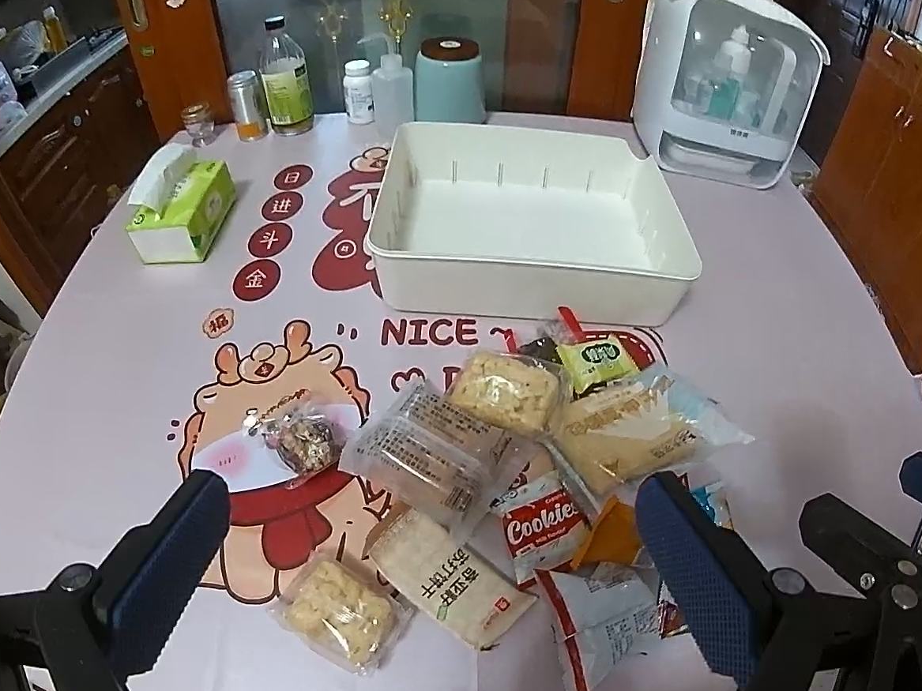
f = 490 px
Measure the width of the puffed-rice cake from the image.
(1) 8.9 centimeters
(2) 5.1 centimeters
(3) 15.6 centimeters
(1) 8.9 centimeters
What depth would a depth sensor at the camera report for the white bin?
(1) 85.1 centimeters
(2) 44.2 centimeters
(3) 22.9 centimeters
(2) 44.2 centimeters
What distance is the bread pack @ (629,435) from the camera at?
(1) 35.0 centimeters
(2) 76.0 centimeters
(1) 35.0 centimeters
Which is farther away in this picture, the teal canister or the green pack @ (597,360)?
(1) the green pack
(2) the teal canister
(2) the teal canister
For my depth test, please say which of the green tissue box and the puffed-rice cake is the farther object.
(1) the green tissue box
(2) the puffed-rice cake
(1) the green tissue box
